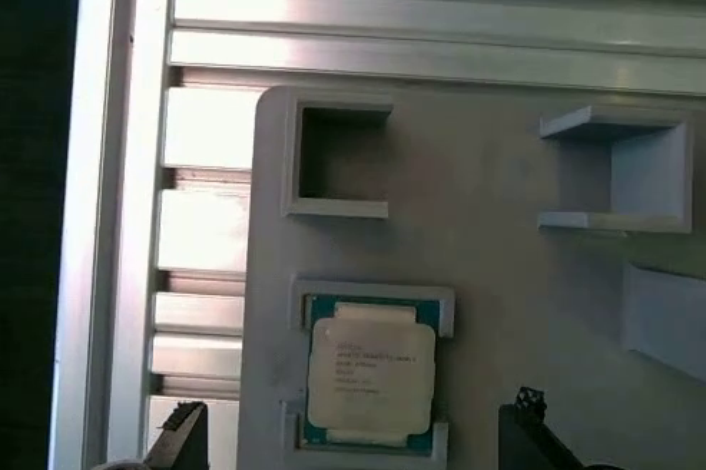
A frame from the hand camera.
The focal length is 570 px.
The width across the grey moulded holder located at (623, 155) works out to 4.7 cm.
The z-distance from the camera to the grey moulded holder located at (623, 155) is 20.3 cm.
